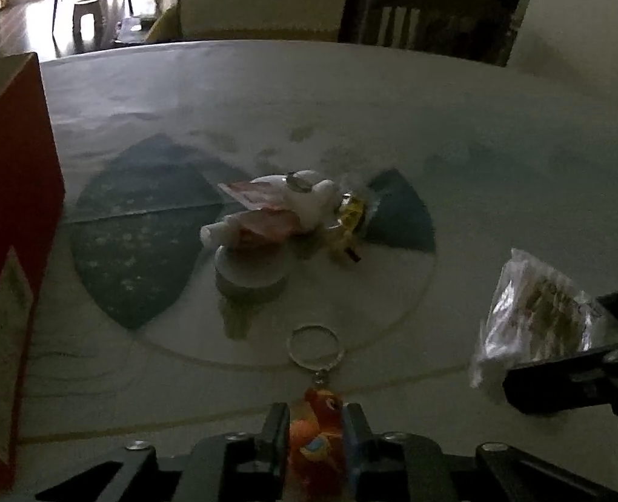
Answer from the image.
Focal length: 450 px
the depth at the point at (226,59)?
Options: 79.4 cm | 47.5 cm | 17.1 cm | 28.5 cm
47.5 cm
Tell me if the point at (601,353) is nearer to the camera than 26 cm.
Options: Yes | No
Yes
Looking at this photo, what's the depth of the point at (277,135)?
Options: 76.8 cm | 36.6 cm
36.6 cm
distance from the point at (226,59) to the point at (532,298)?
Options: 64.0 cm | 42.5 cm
42.5 cm
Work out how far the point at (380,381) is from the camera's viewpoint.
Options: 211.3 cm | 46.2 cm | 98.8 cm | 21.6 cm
21.6 cm
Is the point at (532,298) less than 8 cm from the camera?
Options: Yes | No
No
